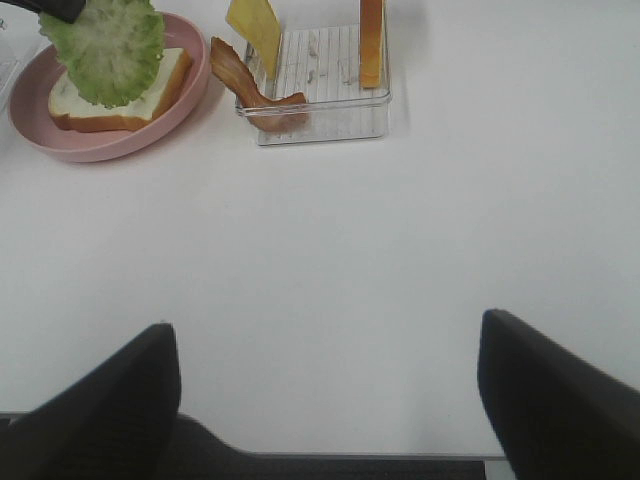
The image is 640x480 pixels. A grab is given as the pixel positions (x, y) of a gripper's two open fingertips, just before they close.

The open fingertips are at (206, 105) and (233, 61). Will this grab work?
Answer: No

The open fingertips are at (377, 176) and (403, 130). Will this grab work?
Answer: No

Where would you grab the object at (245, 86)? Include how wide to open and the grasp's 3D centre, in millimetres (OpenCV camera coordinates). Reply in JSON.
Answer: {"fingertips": [[282, 145], [292, 100]], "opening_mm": 55, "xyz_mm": [-28, -88, 443]}

